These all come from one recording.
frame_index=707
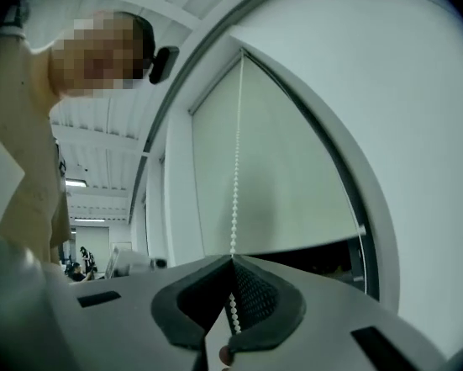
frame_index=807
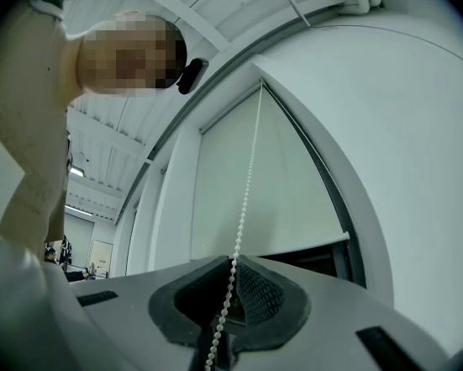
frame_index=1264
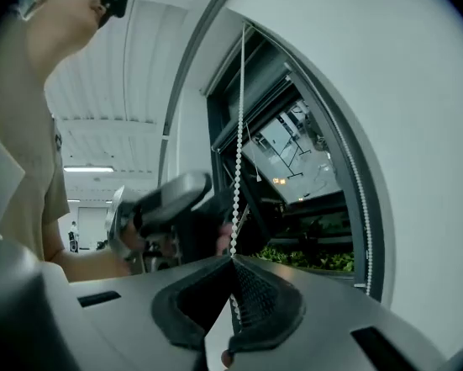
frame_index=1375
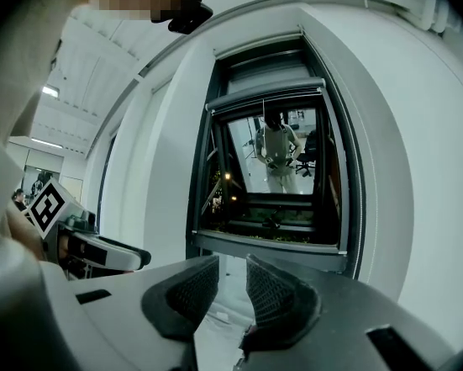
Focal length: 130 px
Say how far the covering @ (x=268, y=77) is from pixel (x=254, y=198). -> around 1.118 meters
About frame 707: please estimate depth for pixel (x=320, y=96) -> around 0.198 meters
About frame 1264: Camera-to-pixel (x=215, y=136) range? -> around 1.038 meters
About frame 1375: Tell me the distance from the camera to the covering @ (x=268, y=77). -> around 0.917 meters
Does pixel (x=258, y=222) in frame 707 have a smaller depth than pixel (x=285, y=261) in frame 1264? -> yep
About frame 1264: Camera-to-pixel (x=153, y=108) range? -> around 1.488 meters
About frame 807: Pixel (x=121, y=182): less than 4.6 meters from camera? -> yep
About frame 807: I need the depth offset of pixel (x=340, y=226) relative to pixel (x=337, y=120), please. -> around 0.105 meters
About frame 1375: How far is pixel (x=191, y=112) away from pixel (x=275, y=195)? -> around 0.943 meters
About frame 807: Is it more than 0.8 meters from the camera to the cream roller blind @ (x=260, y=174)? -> nope
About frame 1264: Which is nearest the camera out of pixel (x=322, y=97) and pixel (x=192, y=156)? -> pixel (x=322, y=97)
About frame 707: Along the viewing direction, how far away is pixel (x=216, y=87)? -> around 0.973 meters
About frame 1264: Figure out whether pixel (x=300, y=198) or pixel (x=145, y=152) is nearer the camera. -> pixel (x=300, y=198)
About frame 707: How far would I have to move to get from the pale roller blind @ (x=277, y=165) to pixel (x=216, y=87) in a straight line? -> around 0.960 meters
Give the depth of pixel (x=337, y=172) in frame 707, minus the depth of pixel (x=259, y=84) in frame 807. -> -0.568 meters
